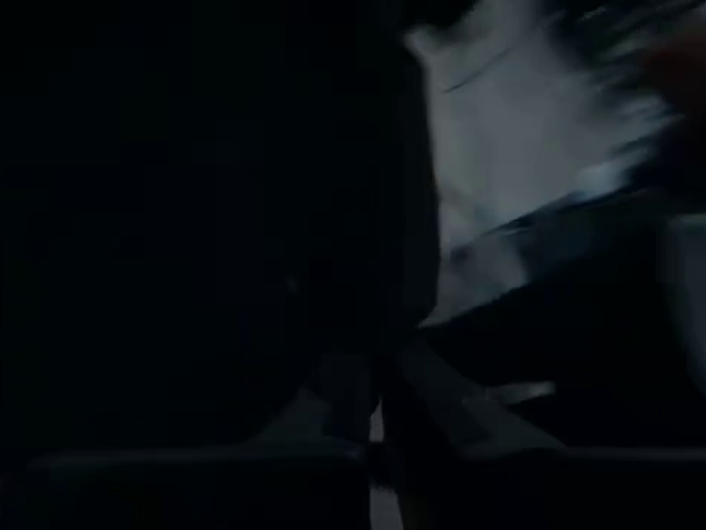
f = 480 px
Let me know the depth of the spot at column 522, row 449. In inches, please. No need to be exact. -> About 2 in.
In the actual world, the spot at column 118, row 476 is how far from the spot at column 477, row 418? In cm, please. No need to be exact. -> Roughly 5 cm.
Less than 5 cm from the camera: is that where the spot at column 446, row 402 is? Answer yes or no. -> No.
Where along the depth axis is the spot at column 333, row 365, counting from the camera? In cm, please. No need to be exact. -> It's about 8 cm away.
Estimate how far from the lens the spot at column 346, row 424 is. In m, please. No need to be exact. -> I'd estimate 0.06 m.
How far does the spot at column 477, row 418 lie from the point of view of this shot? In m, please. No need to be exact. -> I'd estimate 0.07 m.
